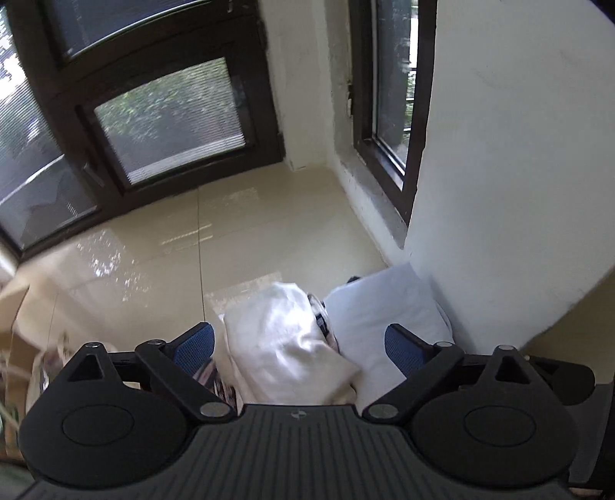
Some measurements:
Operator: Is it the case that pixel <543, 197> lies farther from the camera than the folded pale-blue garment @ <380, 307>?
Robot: no
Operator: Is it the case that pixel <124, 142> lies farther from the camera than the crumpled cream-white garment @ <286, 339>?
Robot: yes
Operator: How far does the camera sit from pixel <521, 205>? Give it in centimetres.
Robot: 23.5
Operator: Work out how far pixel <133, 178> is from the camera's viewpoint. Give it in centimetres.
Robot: 87.4
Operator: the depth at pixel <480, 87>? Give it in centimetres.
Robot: 22.2
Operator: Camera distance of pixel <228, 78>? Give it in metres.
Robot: 0.699
